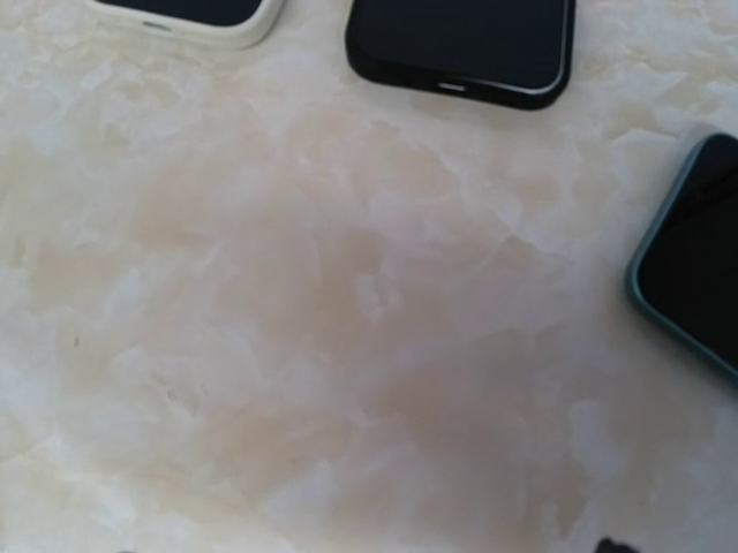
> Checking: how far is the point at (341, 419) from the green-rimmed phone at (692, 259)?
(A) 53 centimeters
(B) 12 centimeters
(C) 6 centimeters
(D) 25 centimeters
B
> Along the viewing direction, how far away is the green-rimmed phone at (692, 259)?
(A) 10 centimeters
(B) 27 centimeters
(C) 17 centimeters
C
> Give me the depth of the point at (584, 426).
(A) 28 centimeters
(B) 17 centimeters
B
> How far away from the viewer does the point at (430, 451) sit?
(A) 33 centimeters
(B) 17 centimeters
B
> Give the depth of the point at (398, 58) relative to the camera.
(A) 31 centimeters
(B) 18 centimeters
B
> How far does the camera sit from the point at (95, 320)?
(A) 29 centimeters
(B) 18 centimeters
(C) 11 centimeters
B
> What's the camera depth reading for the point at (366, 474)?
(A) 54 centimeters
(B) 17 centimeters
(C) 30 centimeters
B
